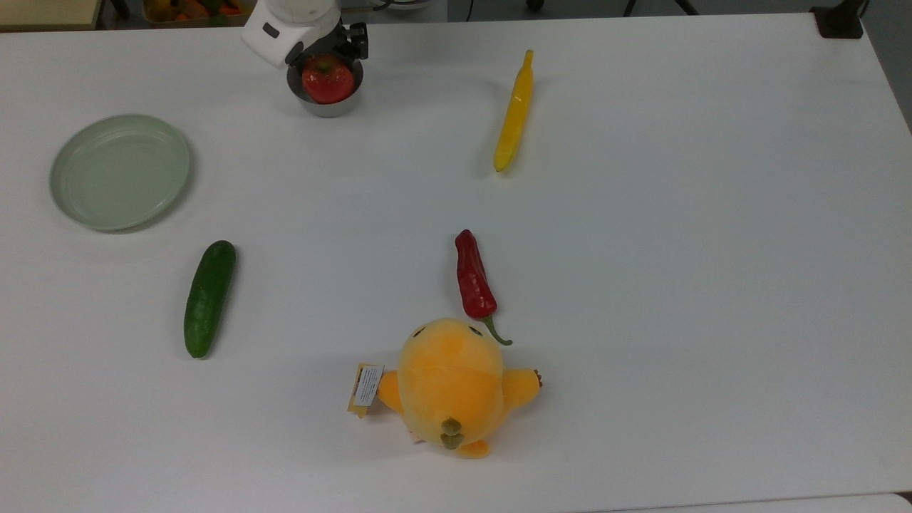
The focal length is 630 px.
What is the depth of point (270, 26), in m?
0.76
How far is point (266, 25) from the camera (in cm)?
75.9
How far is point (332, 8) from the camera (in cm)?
75.9
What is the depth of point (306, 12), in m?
0.73
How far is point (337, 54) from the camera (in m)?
0.90
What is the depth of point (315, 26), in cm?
76.4
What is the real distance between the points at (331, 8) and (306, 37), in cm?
4.7
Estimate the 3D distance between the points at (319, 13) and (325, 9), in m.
0.008
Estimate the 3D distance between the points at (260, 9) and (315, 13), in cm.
7.3
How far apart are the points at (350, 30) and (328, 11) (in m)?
0.12
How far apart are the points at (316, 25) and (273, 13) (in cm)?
5.2
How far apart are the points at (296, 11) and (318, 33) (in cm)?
5.0
